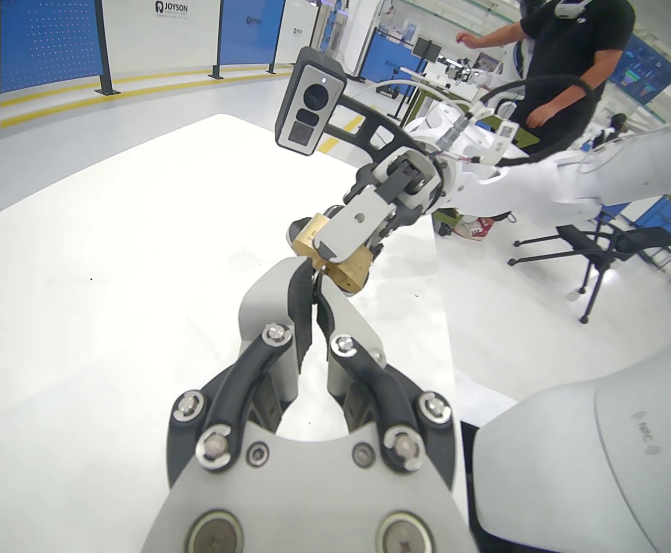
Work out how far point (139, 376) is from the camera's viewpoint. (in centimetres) Roughly 21.0 centimetres
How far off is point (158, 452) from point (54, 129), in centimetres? Roughly 218.7 centimetres
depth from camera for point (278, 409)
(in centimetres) Roughly 8.9 centimetres
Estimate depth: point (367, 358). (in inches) Roughly 3.3 inches
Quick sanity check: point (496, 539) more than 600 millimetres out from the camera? Nope
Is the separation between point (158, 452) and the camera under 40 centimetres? Yep
